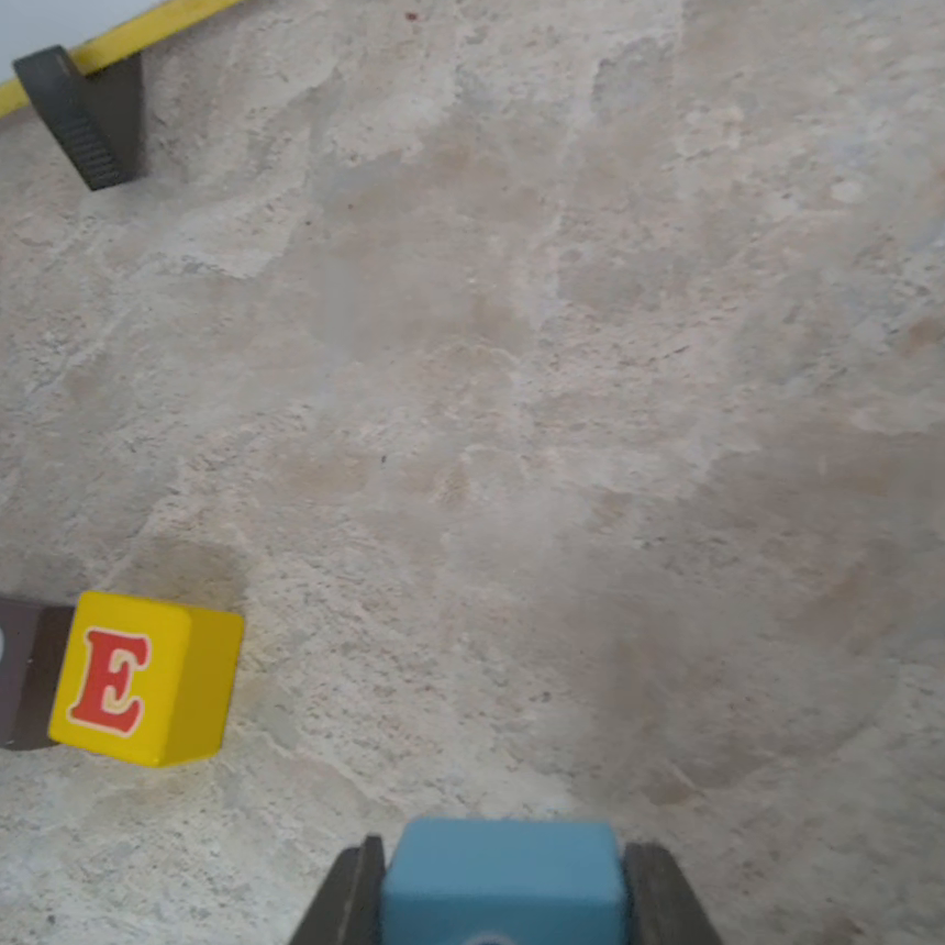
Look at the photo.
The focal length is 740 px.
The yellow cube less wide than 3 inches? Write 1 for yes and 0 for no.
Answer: 1
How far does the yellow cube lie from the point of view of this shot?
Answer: I'd say 6.1 inches.
